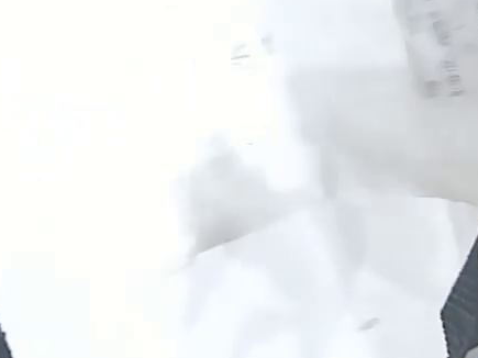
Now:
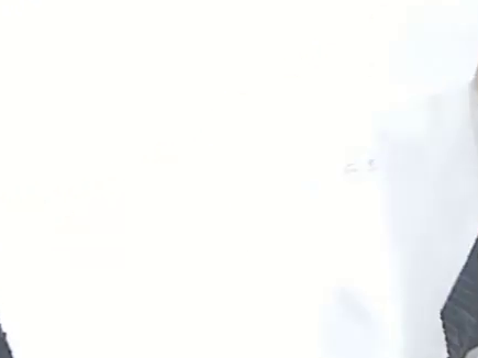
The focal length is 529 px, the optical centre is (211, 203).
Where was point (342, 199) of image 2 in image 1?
[233, 102]
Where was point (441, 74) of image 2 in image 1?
out of view
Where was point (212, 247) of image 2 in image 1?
[78, 196]
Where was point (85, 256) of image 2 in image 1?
out of view
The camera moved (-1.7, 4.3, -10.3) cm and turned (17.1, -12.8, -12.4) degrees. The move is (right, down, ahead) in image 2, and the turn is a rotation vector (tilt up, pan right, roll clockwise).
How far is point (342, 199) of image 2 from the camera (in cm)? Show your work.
In image 1: (233, 102)
Lens distortion: small
Corrected for the turn = (233, 102) rotated by (-17.1, 12.8, 12.4) degrees = (358, 280)
Shift in y = 280 - 199 = 81 px
Pixels from centre = 280 - 203 = 77 px
Depth = (focal length * move down - pixels from centre * move ahead) / shift = (529 * 4.3 - 77 * (-10.3)) / 81 = (2274.7 - (-793.1)) / 81 = 3067.8 / 81 = 37.9 cm
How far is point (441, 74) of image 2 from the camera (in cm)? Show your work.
In image 1: out of view, so can't triangulate
Depth by eye: about 37.0 cm
